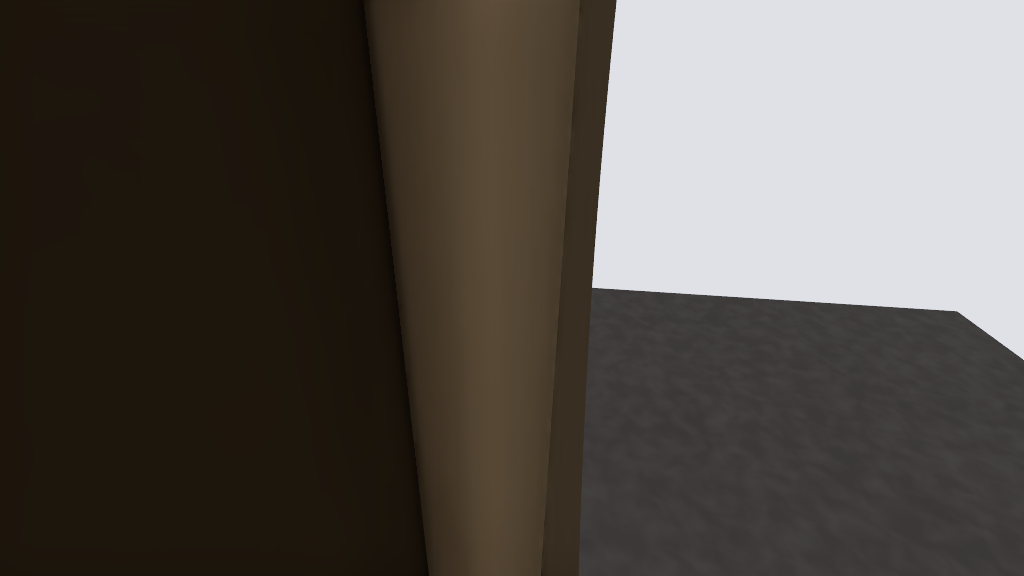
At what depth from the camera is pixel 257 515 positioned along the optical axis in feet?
0.547

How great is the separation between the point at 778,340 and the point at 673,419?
0.503 meters

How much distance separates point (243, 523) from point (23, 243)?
112 millimetres

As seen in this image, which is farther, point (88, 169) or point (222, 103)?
point (222, 103)

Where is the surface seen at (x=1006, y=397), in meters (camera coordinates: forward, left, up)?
(1.149, -1.184, -0.262)

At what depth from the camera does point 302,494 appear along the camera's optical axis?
0.197 metres

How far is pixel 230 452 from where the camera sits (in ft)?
0.494

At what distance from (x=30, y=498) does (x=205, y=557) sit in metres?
0.063

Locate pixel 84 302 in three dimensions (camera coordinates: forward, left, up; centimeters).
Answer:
(10.1, 9.0, -0.3)

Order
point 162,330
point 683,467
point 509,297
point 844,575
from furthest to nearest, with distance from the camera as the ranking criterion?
point 683,467
point 844,575
point 509,297
point 162,330

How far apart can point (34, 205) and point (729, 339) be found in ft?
4.771

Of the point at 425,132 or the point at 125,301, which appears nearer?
the point at 125,301

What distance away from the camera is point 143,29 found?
0.362 ft

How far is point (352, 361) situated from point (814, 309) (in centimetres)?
163.5

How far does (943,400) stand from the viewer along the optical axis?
113.7cm

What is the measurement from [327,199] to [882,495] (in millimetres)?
1124

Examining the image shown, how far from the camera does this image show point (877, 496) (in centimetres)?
89.7

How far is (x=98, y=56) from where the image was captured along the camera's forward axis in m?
0.100

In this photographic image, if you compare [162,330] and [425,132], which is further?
[425,132]

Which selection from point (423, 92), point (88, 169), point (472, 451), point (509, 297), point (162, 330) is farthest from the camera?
point (472, 451)

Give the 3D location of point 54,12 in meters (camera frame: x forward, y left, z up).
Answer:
(0.091, 0.087, 0.052)

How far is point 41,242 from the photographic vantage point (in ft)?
0.301

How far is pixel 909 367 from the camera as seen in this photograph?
4.097 feet
